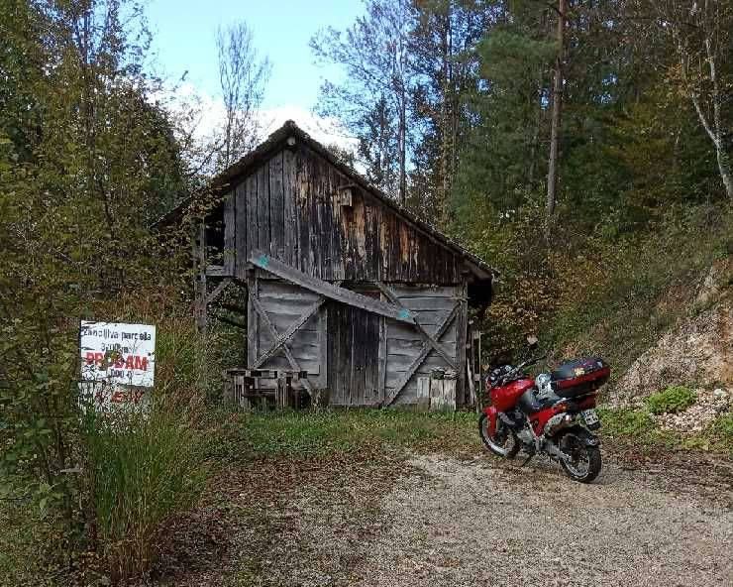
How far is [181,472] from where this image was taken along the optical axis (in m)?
3.92

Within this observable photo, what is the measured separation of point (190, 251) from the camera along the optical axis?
320 inches

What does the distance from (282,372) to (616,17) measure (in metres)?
13.3

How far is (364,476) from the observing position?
652cm

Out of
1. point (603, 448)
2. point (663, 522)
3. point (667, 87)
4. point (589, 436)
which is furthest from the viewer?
point (667, 87)

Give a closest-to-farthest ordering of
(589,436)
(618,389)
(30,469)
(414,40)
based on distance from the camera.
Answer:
(30,469)
(589,436)
(618,389)
(414,40)

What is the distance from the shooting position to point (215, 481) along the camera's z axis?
239 inches

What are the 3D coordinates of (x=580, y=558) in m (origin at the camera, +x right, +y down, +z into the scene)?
(1.53, 1.89, 4.25)

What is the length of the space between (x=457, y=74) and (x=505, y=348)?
1243cm

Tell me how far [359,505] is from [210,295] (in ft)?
19.6

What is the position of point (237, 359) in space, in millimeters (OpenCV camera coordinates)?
(-2827, 1440, 13047)

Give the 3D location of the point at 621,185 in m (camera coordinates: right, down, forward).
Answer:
(7.92, -3.34, 18.52)

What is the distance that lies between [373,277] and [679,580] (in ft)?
26.4

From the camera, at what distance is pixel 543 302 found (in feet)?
52.3

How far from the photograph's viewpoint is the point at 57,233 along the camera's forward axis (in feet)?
12.1

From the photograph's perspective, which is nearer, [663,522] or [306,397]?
[663,522]

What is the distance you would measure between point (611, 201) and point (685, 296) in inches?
318

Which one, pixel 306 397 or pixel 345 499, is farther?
pixel 306 397

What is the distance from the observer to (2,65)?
7.91 m

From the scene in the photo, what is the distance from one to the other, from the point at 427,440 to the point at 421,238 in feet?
14.2

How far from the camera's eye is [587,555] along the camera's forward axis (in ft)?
14.1

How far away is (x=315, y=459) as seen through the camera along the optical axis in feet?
23.8
